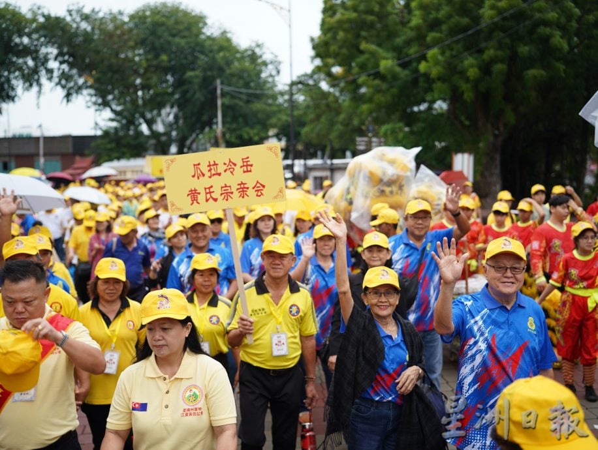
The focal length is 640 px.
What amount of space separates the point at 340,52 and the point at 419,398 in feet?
70.7

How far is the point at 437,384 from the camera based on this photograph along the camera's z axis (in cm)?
623

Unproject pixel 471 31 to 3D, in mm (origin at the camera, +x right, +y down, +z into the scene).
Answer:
(4853, -5461, 17953)

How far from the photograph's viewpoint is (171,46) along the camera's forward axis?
4669 cm

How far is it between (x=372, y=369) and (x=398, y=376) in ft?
0.62

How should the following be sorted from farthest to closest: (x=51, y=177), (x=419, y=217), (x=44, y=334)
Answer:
1. (x=51, y=177)
2. (x=419, y=217)
3. (x=44, y=334)

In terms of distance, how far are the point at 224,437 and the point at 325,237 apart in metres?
3.48

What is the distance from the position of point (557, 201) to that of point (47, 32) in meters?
40.9

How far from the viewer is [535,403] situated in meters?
2.03

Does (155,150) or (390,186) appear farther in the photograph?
(155,150)

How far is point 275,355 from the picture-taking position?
16.3 ft

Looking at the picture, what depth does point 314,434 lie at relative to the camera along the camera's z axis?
571 centimetres

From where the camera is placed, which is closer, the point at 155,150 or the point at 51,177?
the point at 51,177

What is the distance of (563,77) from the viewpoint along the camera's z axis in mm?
18734

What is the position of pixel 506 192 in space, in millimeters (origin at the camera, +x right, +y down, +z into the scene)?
(3926, -612, 12055)

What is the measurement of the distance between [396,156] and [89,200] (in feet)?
21.3

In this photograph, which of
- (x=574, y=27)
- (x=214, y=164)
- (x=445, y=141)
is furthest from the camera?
(x=445, y=141)

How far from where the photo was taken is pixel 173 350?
3336mm

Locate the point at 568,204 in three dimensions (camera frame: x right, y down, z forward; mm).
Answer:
(3389, -259, 8008)

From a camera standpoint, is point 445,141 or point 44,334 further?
point 445,141

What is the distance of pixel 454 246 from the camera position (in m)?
3.82

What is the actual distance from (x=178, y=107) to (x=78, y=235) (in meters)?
39.1

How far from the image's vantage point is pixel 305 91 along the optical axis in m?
40.7
